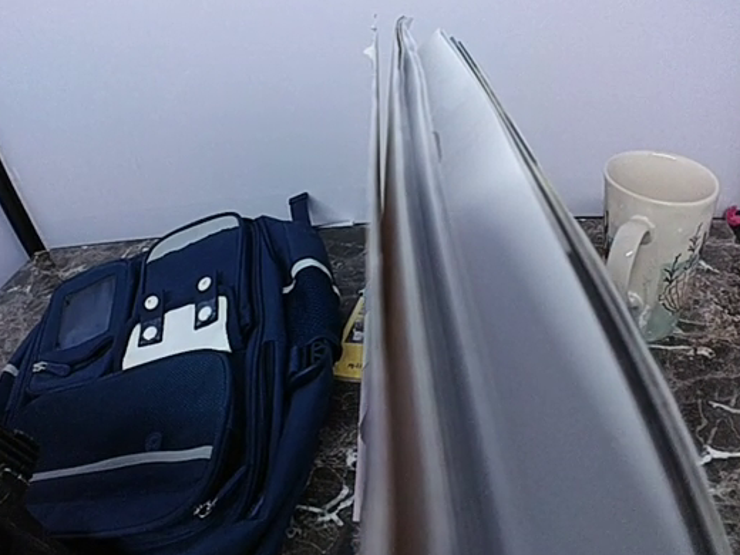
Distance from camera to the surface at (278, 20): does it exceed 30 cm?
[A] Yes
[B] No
A
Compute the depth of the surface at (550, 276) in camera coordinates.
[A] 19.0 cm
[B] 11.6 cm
B
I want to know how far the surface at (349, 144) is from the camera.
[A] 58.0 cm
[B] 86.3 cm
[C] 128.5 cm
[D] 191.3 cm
A
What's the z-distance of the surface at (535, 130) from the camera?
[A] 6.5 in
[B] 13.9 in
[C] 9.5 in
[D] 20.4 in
D
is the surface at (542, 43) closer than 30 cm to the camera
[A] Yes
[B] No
B
